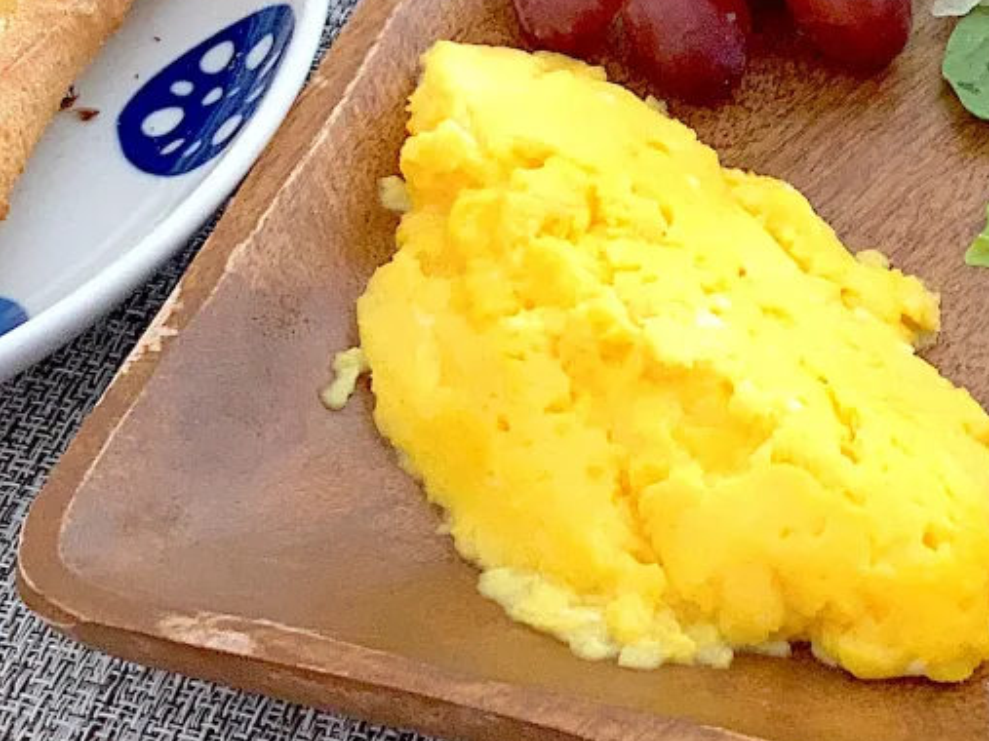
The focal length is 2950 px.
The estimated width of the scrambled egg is 7.1 cm.
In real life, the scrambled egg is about 10.9 cm long.
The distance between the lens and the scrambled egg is 41.6 cm.
